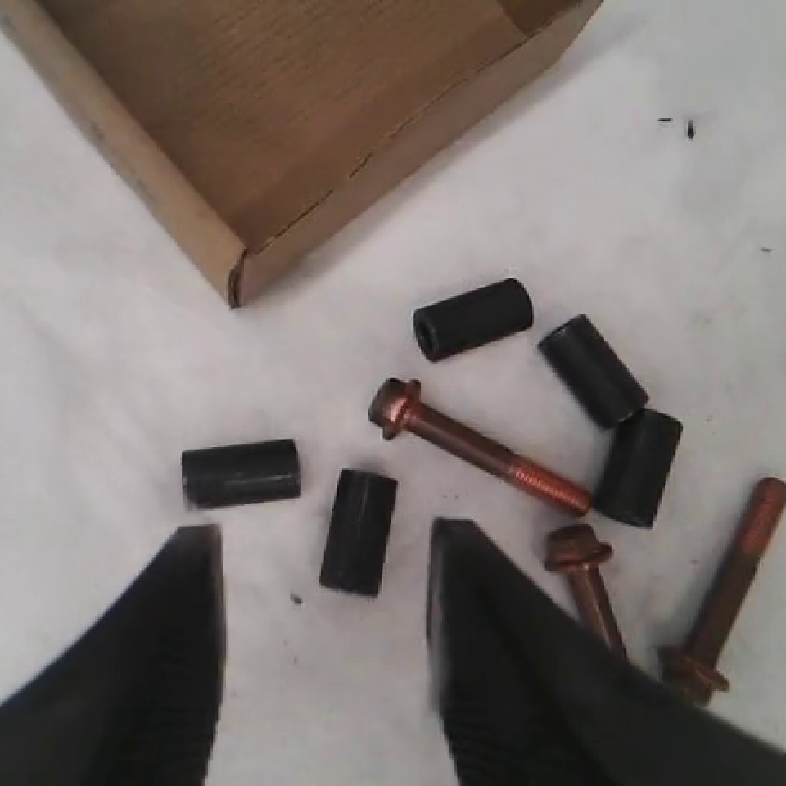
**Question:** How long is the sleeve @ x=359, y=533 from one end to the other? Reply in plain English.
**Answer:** I'd say 3.5 cm.

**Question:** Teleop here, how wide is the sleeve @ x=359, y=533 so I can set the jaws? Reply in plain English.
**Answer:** I'd say 1.7 cm.

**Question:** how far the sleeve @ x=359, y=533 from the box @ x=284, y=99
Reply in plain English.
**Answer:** approx 14.0 cm

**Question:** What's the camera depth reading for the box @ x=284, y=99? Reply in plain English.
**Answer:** About 26.3 cm from the camera.

